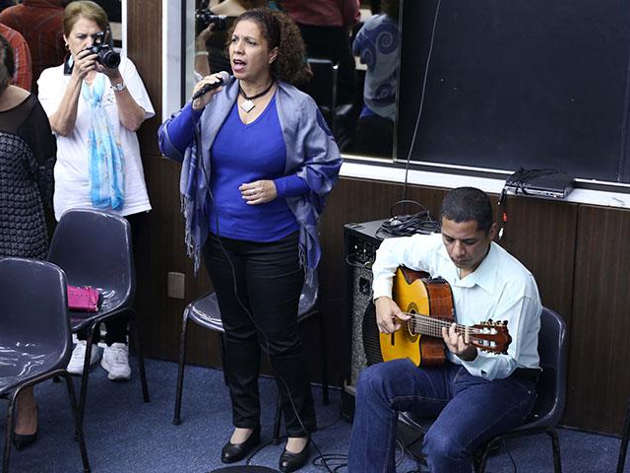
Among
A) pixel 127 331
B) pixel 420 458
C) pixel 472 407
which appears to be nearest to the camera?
pixel 472 407

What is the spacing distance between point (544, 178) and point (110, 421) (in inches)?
78.1

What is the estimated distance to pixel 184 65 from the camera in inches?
200

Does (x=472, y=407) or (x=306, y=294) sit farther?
(x=306, y=294)

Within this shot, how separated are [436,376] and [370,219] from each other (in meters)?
1.18

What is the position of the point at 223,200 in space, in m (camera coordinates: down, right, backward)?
(-0.13, -0.32, -4.03)

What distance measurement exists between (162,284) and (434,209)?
1350 mm

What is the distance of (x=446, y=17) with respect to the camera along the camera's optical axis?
4.62 meters

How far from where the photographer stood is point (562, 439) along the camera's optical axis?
14.9ft

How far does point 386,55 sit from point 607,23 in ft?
2.92

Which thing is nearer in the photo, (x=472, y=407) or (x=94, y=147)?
(x=472, y=407)

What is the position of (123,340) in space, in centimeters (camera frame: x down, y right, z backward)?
(47, -86, -515)

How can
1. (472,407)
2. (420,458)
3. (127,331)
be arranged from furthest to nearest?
(127,331)
(420,458)
(472,407)

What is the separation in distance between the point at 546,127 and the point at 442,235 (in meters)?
1.14

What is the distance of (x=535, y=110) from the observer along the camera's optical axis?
4569 mm

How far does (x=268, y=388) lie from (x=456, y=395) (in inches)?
61.1

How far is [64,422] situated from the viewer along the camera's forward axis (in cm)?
463

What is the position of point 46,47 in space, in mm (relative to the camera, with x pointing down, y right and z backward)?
(-867, -1234, -5256)

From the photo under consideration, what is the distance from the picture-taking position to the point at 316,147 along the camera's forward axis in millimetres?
3971

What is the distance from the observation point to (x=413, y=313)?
370cm

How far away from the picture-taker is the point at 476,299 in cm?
360

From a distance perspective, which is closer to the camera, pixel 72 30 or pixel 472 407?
pixel 472 407

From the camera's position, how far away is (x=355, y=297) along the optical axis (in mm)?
4457
